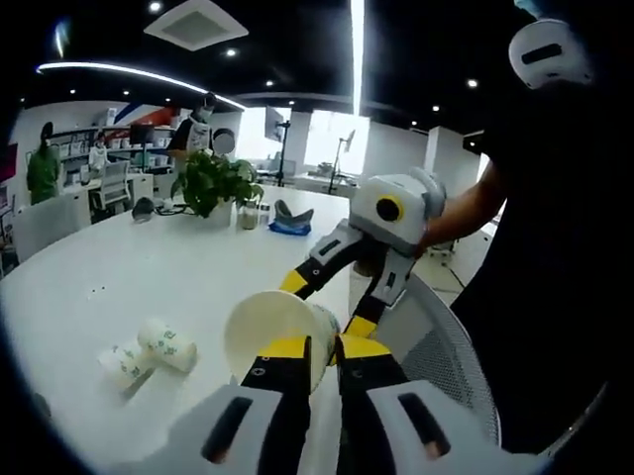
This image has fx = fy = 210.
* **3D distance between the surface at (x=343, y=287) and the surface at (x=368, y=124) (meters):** 5.76
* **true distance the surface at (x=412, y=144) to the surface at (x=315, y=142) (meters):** 2.74
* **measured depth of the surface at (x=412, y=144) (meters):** 5.08
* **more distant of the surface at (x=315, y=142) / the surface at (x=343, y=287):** surface at (x=315, y=142)
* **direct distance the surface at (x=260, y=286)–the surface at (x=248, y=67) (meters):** 4.63
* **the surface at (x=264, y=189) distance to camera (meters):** 1.79
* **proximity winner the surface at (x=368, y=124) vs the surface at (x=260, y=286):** surface at (x=260, y=286)
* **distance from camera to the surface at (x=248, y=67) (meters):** 3.05
